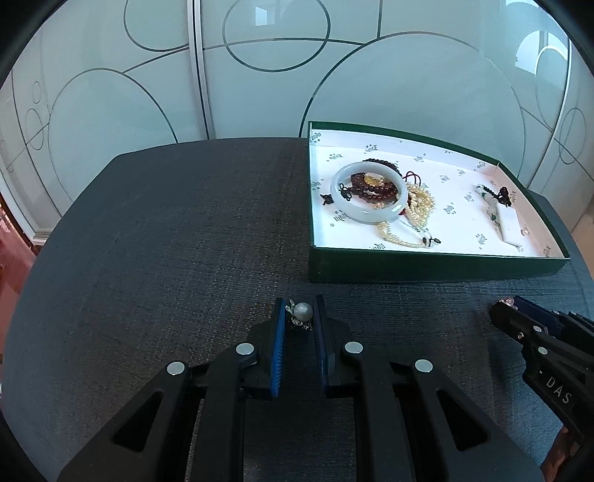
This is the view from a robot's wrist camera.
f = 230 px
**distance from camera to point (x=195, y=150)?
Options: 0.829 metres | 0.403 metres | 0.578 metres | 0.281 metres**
0.281 metres

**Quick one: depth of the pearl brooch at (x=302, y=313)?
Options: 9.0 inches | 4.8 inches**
4.8 inches

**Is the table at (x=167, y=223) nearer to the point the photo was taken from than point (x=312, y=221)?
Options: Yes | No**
No

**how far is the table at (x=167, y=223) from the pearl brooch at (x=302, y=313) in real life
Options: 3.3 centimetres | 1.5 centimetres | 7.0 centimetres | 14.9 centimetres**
14.9 centimetres

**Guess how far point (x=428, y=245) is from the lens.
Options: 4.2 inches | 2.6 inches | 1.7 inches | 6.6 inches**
6.6 inches

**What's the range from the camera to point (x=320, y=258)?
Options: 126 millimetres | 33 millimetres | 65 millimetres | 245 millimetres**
126 millimetres

